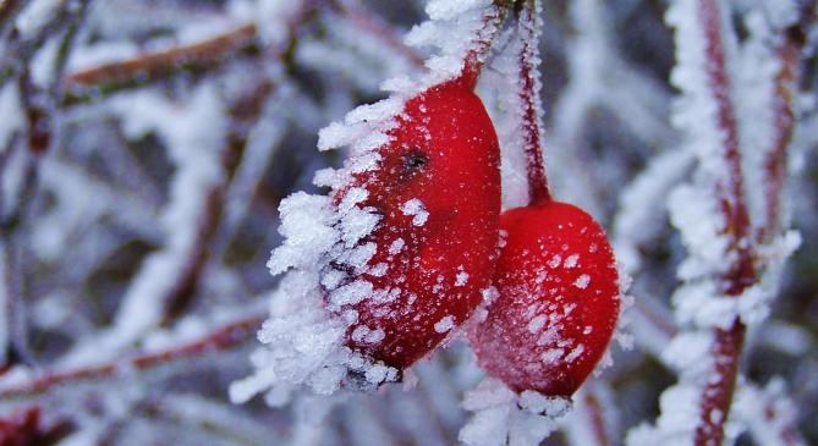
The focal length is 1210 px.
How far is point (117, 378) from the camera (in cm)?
12.1
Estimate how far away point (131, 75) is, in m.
0.124
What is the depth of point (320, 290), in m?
0.067
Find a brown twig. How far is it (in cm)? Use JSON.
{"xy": [160, 65], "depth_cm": 12.4}
